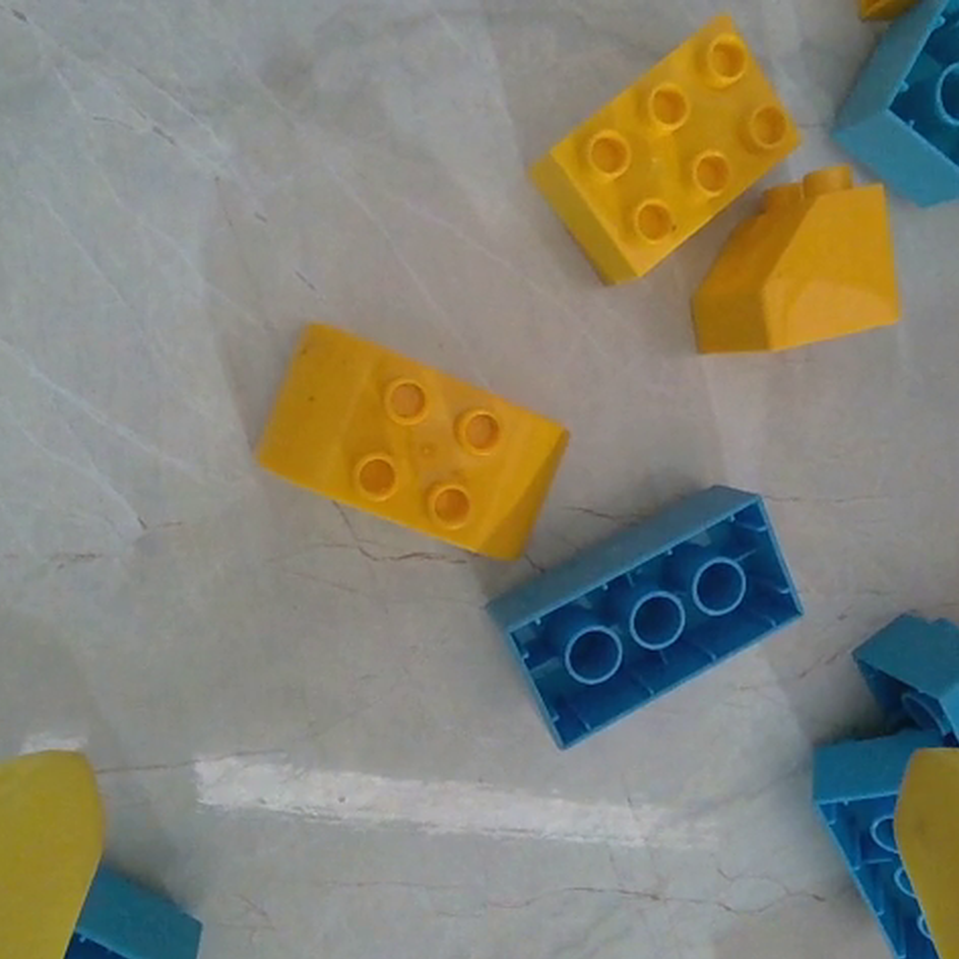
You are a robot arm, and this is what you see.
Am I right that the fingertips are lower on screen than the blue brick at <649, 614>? yes
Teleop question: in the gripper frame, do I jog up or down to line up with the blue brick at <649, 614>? down
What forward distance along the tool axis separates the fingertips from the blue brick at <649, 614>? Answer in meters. 0.082
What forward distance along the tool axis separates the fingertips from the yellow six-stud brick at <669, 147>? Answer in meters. 0.109
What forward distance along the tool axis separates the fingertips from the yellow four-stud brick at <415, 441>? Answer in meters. 0.081
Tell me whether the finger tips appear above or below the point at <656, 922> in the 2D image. above
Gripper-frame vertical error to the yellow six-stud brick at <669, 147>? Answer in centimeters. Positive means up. 6.4
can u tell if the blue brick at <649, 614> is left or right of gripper right
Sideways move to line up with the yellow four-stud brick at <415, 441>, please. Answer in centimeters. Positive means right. -1.6
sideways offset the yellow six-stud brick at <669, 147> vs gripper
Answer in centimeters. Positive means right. 3.6
